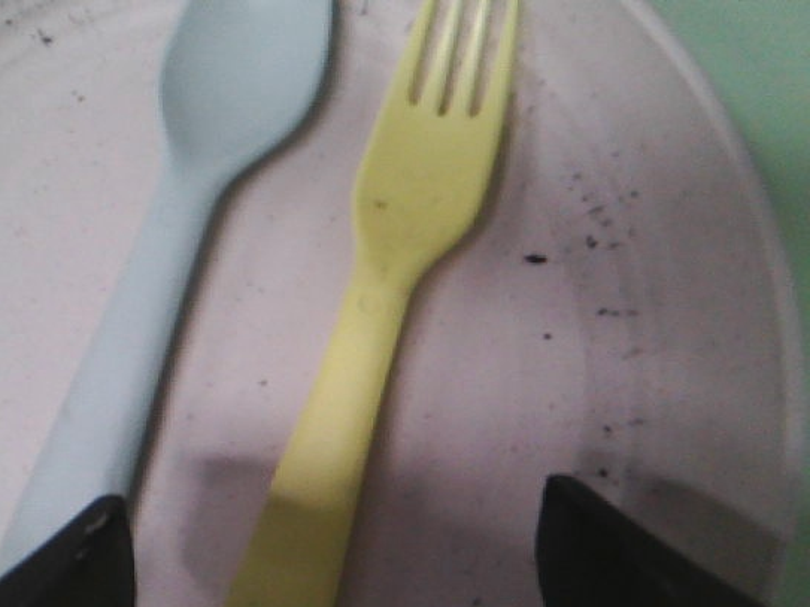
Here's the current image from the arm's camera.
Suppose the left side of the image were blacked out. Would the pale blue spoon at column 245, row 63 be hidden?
yes
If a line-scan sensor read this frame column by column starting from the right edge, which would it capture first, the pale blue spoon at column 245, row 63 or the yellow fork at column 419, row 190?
the yellow fork
